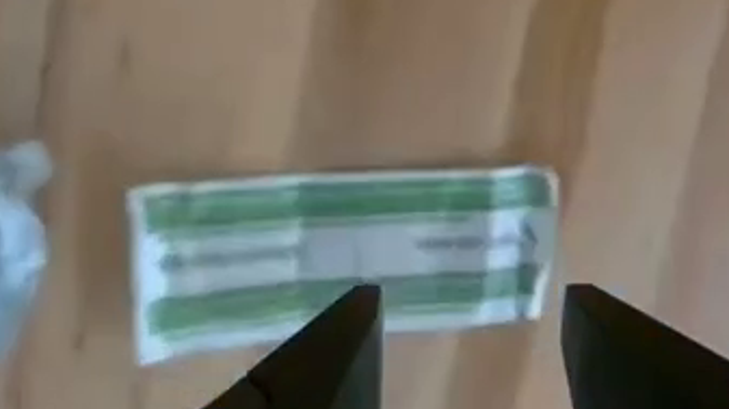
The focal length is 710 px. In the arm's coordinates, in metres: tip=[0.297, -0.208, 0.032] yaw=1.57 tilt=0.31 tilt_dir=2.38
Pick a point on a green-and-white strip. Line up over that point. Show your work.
Green-and-white strip: pixel (340, 260)
Where the gripper would land: (423, 253)
Offset right in the picture ≈ -0.018 m
Offset up in the picture ≈ -0.001 m
Picture right, in the arm's axes = (cos(yaw), sin(yaw)) = (cos(1.57), sin(1.57)) = (0.001, 1.000)
Picture up, in the arm's axes = (-sin(yaw), cos(yaw)) = (-1.000, 0.001)
Move = offset right × picture right + offset up × picture up = -0.018 × (0.001, 1.000) + (-0.001) × (-1.000, 0.001) = (0.001, -0.018) m
Target = tip + move = (0.297, -0.208) + (0.001, -0.018) = (0.298, -0.226) m
Distance to move = √(0.001² + (-0.018)²) = 0.018 m
Lined up already (within 0.02 m)? 0.018 < 0.02, so yes
